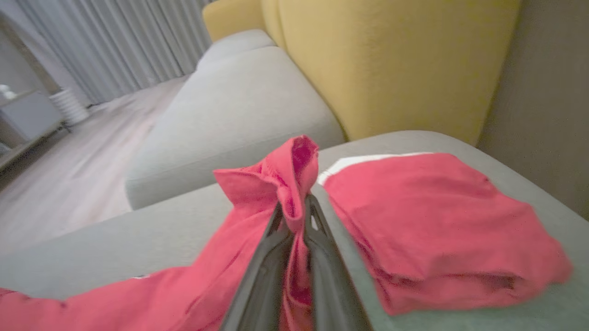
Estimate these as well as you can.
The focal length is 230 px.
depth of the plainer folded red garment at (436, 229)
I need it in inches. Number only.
6.9
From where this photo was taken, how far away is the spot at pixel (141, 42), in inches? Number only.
112.1
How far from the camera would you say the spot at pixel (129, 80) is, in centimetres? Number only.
307.9
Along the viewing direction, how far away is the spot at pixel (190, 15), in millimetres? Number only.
2779
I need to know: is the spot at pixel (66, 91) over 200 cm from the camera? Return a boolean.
true
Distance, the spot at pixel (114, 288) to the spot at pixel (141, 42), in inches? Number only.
146.9
